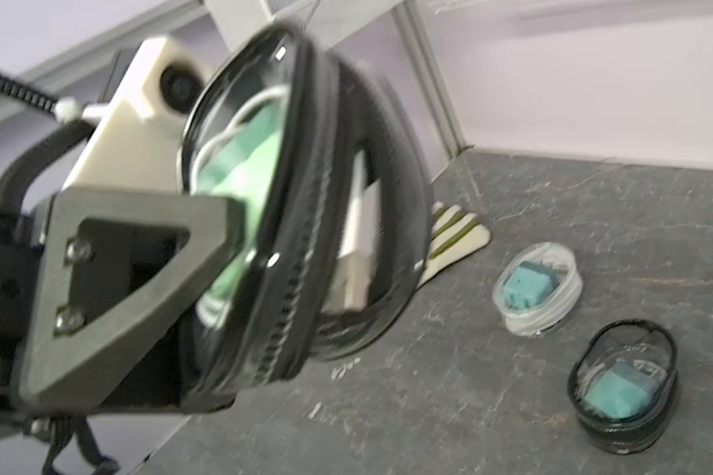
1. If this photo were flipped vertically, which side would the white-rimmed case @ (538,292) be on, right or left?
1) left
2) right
2
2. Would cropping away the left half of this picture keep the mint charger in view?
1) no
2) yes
1
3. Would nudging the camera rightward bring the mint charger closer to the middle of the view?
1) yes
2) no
2
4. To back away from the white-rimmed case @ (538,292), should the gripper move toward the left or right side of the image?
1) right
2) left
2
